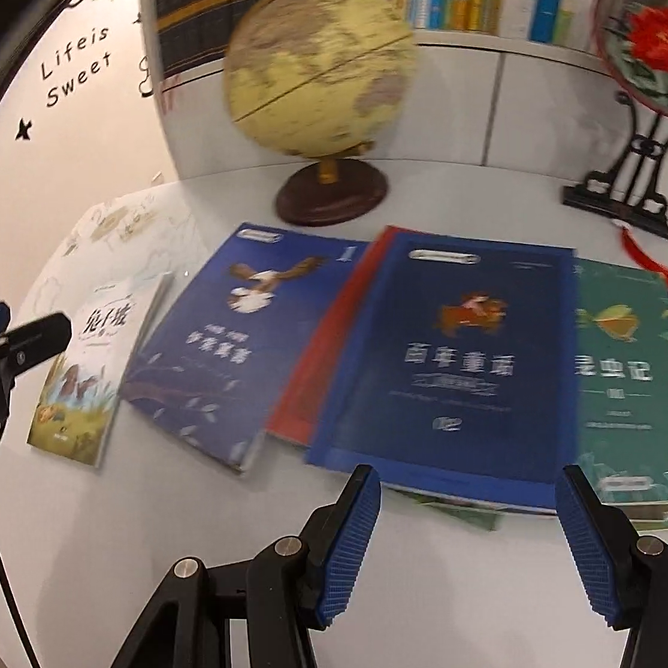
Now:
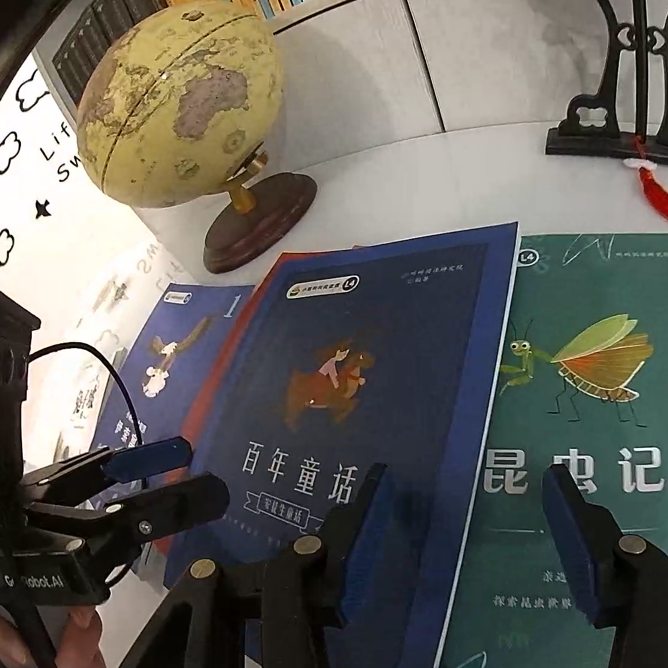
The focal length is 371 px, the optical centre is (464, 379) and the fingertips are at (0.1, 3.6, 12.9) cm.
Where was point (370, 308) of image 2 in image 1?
[491, 276]
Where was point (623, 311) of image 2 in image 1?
[624, 303]
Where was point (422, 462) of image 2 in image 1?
[546, 355]
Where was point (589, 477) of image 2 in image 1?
[620, 370]
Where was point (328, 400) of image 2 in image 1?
[478, 322]
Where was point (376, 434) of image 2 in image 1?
[517, 341]
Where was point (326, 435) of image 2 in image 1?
[482, 340]
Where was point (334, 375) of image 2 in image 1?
[478, 309]
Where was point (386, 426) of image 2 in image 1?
[522, 338]
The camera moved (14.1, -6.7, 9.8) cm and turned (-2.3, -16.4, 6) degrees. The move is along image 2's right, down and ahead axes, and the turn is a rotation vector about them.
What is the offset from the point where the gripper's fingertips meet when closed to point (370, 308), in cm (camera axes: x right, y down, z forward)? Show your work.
Match in image 1: (491, 276)
Lens distortion: small
Without the rotation = (491, 276) rotated by (2.3, 16.4, -6) degrees = (591, 245)
Shift in x = 591 − 370 = 221 px
Pixels from centre = 591 − 464 = 127 px
Depth = (focal length × move right − pixels from centre × move ahead) ÷ shift = (371 × 14.1 − 127 × 9.8) ÷ 221 = (5231.1 − 1244.6) ÷ 221 = 3986.5 ÷ 221 = 18.0 cm
Right of the camera ≈ -4.8 cm
Down from the camera ≈ -3.6 cm
Offset = (right, down, depth) − fingertips = (-4.8, -3.6, 18.0) − (0.1, 3.6, 12.9) = (-4.9, -7.2, 5.1) cm
Between the fingers? no
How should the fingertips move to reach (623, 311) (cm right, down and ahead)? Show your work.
Match in image 1: (624, 303)
Lens distortion: too large to triangulate
Estimated depth ≈ 14.8 cm
Right of the camera ≈ 6.9 cm
Down from the camera ≈ -2.9 cm
Offset = (right, down, depth) − fingertips = (6.9, -2.9, 14.8) − (0.1, 3.6, 12.9) = (6.8, -6.5, 1.9) cm
Between the fingers? no
